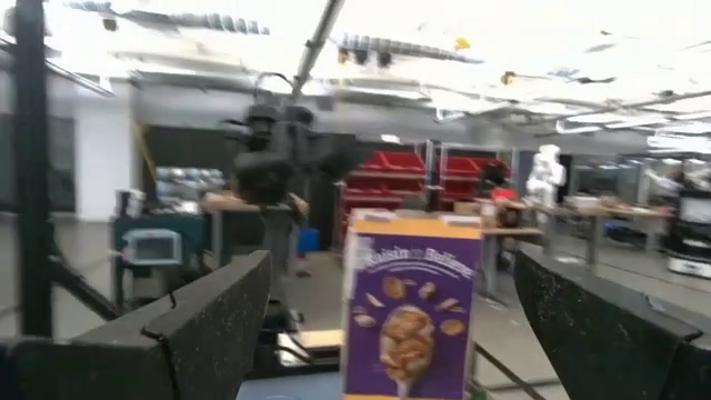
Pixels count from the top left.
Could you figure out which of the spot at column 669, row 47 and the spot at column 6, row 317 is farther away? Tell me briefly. Farther: the spot at column 669, row 47
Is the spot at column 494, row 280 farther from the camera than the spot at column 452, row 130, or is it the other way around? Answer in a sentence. I'd go with the spot at column 452, row 130.
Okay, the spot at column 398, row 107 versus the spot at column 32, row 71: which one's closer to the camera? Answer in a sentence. That's the spot at column 32, row 71.
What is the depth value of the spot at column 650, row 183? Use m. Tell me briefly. Roughly 4.79 m.
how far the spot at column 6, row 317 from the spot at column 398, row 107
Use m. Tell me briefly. Approximately 4.68 m.
